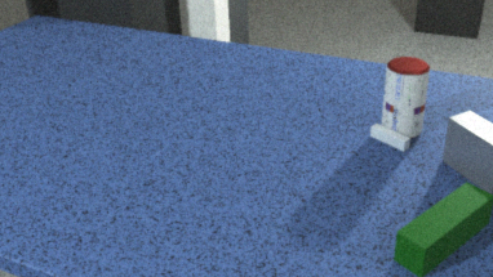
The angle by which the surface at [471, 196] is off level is 0 degrees.
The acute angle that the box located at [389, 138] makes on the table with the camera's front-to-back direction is 39 degrees.
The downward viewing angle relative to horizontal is 32 degrees.
